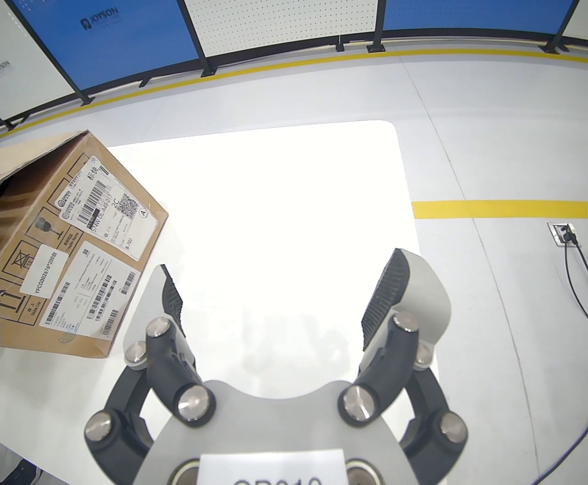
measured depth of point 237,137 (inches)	17.0
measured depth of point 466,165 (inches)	42.6
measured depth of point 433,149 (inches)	45.7
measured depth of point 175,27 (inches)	66.5
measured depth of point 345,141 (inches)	15.3
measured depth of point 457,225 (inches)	36.3
